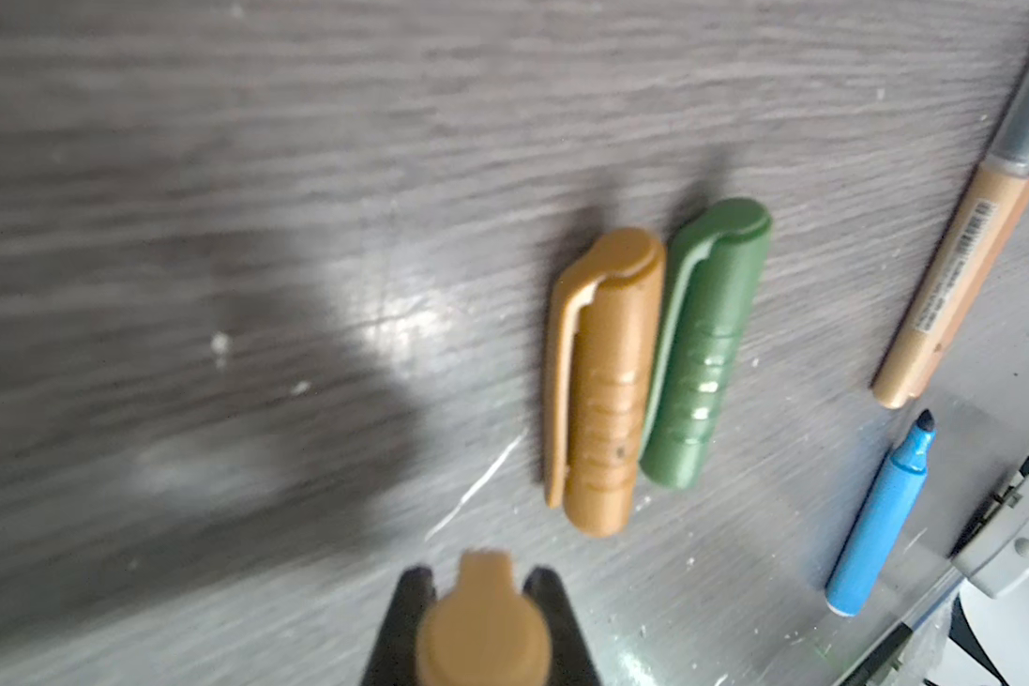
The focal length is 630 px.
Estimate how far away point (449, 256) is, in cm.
8.5
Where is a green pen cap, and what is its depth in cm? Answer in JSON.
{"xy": [722, 243], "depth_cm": 10.5}
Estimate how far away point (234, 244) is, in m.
0.067
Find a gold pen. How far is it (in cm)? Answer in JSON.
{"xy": [1004, 185], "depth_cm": 17.9}
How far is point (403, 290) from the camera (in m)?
0.083
